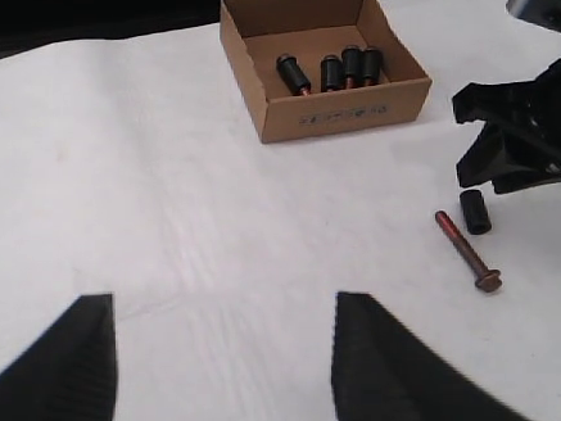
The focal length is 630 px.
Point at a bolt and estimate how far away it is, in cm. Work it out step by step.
Position in the image: (489, 281)
Opposite edges: (439, 226), (496, 288)
Size in pixels = sqrt((496 - 439)^2 + (288 - 226)^2) = 84 px
True size: about 6.5 cm
Depth = focal length * true size / size in pixels = 630 * 6.5 / 84 = 48.8 cm
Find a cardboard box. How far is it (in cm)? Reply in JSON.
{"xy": [310, 22], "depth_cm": 66.0}
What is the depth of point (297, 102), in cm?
53.4
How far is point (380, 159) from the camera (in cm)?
56.6
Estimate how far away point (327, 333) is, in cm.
46.0
